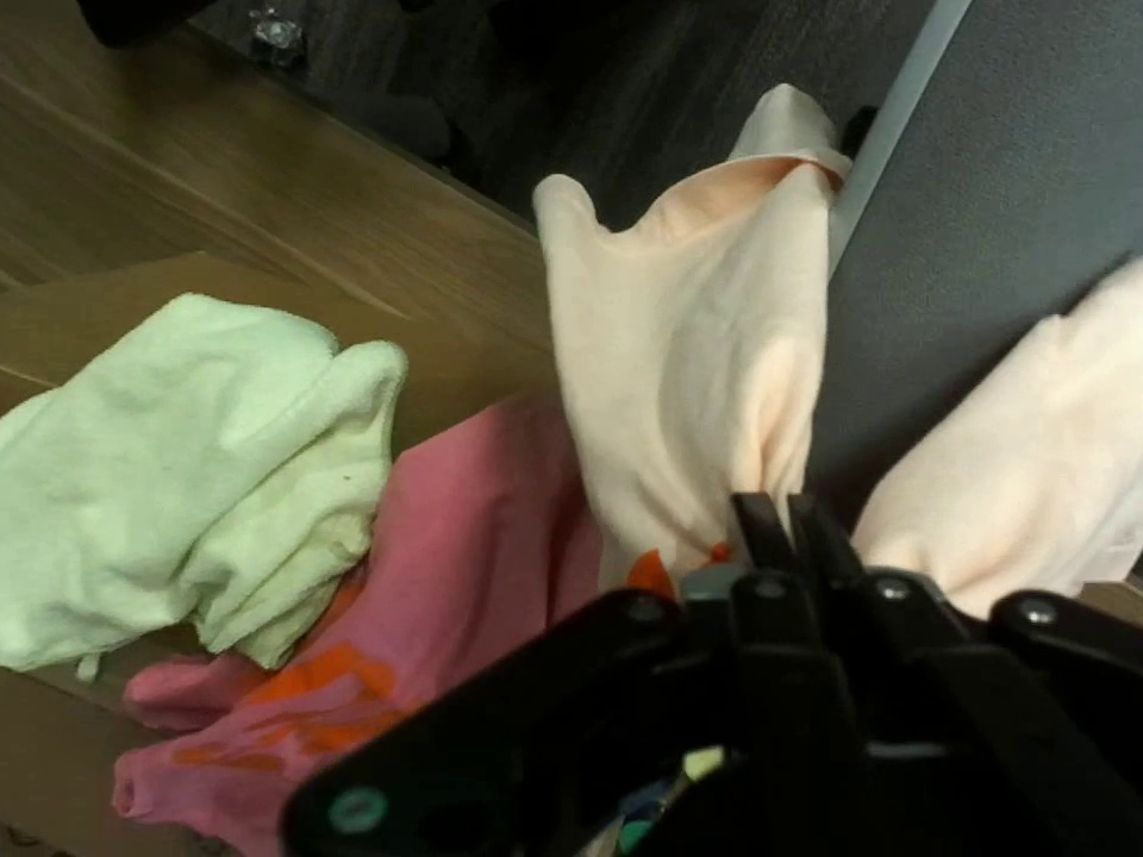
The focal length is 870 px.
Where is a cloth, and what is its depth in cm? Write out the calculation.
Pixel: (172, 483)
Edge pixels: (181, 297), (187, 617)
Size in pixels = sqrt((187 - 181)^2 + (617 - 297)^2) = 320 px
True size ≈ 16.2 cm
Distance from the camera = focal length * true size / size in pixels = 870 * 16.2 / 320 = 44.0 cm
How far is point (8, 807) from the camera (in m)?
0.597
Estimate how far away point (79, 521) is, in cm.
43.6
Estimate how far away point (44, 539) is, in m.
0.441
